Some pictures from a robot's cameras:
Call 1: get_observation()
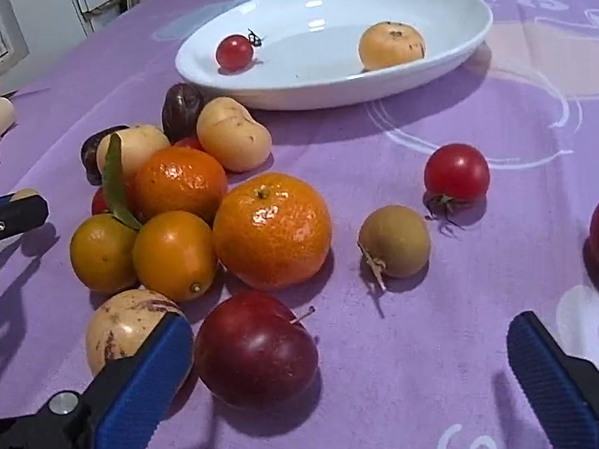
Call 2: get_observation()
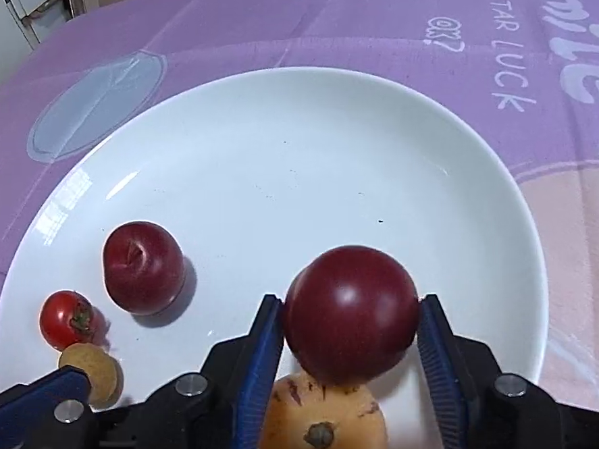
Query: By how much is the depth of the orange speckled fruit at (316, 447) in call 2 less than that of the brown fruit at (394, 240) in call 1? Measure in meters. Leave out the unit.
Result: 0.051
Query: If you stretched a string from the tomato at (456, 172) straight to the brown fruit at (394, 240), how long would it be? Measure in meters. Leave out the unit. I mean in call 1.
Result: 0.045
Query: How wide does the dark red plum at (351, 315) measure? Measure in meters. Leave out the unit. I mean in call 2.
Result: 0.040
